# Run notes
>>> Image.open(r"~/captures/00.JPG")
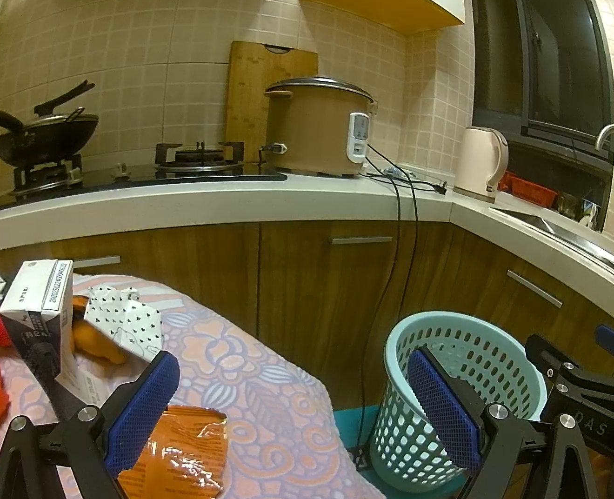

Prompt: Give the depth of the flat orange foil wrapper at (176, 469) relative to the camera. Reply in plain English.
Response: From where the picture was taken, the flat orange foil wrapper at (176, 469) is about 12.1 centimeters away.

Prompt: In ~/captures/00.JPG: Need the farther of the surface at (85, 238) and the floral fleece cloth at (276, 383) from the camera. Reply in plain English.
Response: For the surface at (85, 238) versus the floral fleece cloth at (276, 383), the deeper object is the surface at (85, 238).

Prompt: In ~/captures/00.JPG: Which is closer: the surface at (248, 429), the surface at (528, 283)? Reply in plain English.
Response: Of the surface at (248, 429) and the surface at (528, 283), the shallower in depth is the surface at (248, 429).

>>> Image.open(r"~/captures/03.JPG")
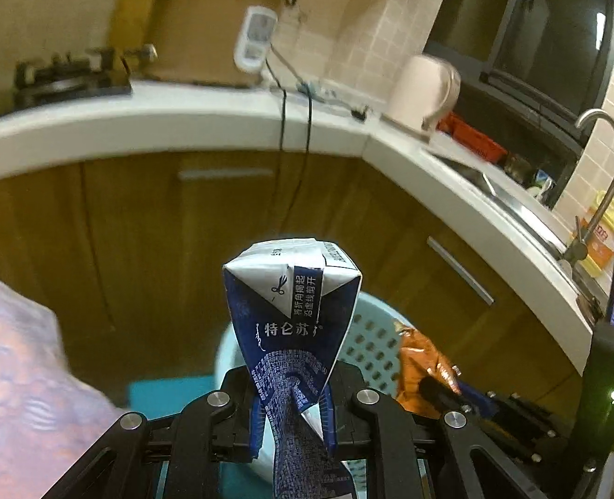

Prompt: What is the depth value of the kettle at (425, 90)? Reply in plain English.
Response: From the viewpoint of this photo, the kettle at (425, 90) is 61.8 centimeters away.

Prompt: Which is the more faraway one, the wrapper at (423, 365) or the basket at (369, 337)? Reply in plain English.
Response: When the wrapper at (423, 365) and the basket at (369, 337) are compared by camera distance, the farther is the basket.

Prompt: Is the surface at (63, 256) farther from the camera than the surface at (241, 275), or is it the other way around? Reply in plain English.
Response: Of the surface at (63, 256) and the surface at (241, 275), the more remote from the camera is the surface at (63, 256).

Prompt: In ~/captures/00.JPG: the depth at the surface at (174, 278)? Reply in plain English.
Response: The distance from the camera to the surface at (174, 278) is 42.5 centimeters.

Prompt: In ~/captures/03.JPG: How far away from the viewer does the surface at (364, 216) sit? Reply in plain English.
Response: Measured from the camera, the surface at (364, 216) is 53.7 centimeters away.

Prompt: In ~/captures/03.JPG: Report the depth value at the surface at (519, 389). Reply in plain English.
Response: The surface at (519, 389) sits 30.6 centimeters from the camera.

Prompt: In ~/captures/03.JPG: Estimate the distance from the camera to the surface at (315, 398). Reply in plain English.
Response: The camera sees the surface at (315, 398) at a depth of 8.3 centimeters.

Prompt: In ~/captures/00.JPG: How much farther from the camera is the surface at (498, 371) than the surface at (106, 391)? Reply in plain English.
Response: Compared with the surface at (106, 391), the surface at (498, 371) is farther from the lens by 21.3 centimeters.

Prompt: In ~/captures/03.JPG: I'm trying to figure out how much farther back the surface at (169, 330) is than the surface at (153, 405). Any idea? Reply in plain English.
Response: The surface at (169, 330) is more remote from the camera than the surface at (153, 405) by 14.9 centimeters.

